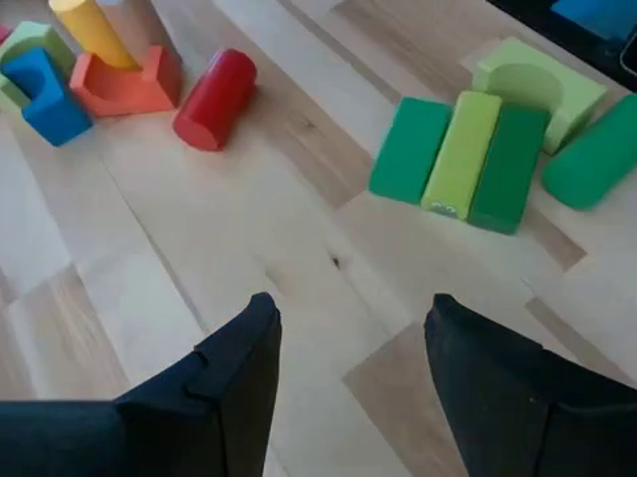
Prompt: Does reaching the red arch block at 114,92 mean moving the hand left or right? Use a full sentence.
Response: In this image, the red arch block at 114,92 sits on the gripper's left.

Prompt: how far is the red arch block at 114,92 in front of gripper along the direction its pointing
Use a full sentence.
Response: Ignoring sideways offset, the red arch block at 114,92 is ahead of the fingertips along the gripper's pointing direction by 20.5 centimetres.

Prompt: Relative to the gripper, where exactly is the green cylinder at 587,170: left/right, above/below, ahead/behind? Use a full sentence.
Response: From the current fingertip position, the green cylinder at 587,170 is reached by moving 12.0 centimetres to the right, 1.9 centimetres up and 10.5 centimetres forward.

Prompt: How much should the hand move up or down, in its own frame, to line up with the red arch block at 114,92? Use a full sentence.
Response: The up/down move of the end effector in its own frame that lines it up with the red arch block at 114,92 is 5.3 centimetres up.

